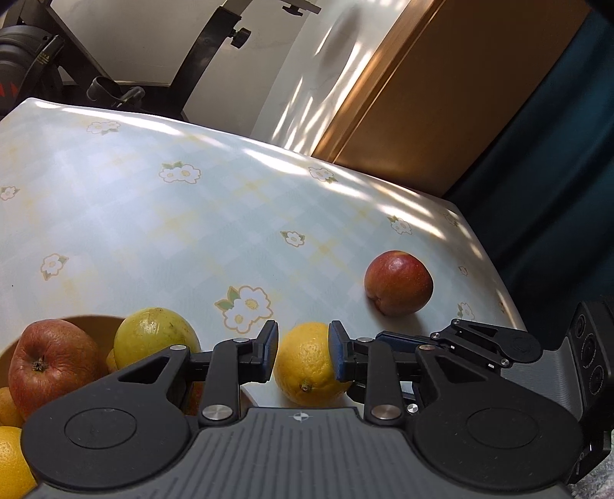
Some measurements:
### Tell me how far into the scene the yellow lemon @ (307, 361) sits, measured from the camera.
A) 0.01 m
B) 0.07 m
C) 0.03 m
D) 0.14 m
D

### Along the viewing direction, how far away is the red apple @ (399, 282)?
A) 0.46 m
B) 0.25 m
B

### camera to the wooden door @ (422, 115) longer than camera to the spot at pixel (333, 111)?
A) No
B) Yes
A

